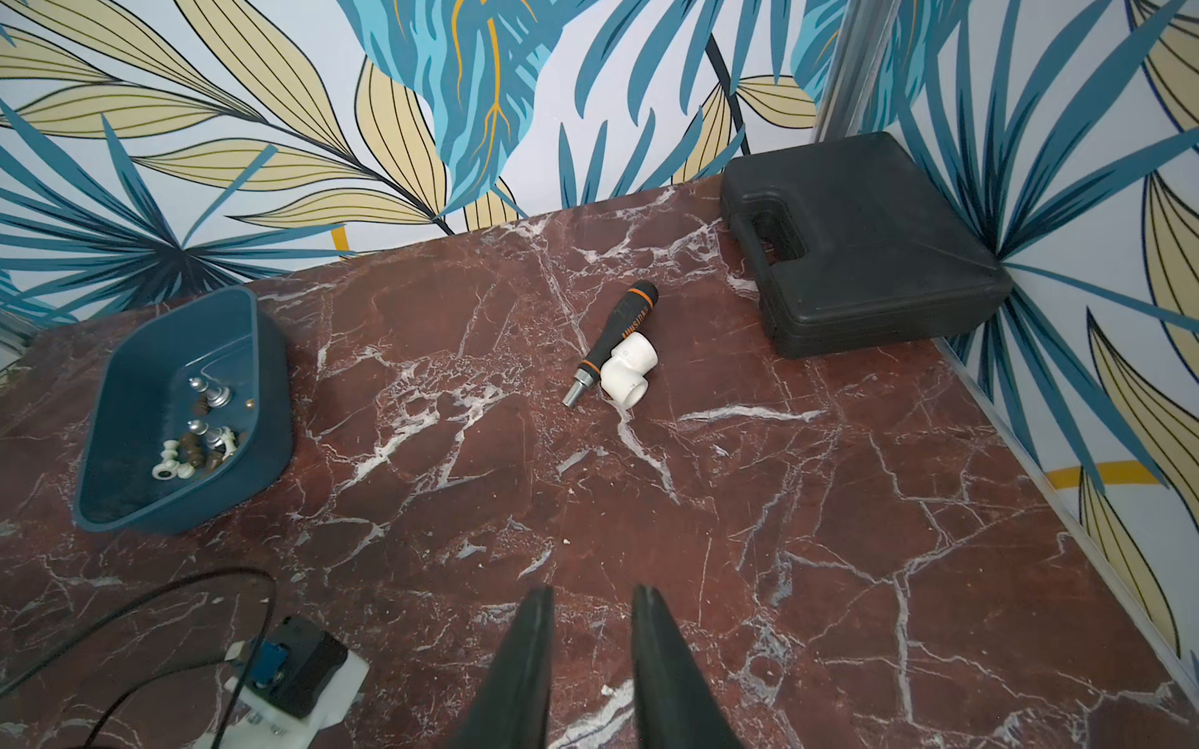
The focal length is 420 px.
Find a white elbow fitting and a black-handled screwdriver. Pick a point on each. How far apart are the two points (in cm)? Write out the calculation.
White elbow fitting: pixel (634, 357), depth ≈ 40.3 cm
Black-handled screwdriver: pixel (639, 300), depth ≈ 43.6 cm
Difference across the image ≈ 5.6 cm
Depth difference = 43.6 − 40.3 = 3.3 cm
Total distance = √(difference across the image² + depth difference²) = √(5.6² + 3.3²) = 6.5 cm
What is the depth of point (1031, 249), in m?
0.348
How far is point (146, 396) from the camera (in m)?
0.475
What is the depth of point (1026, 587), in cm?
29.7
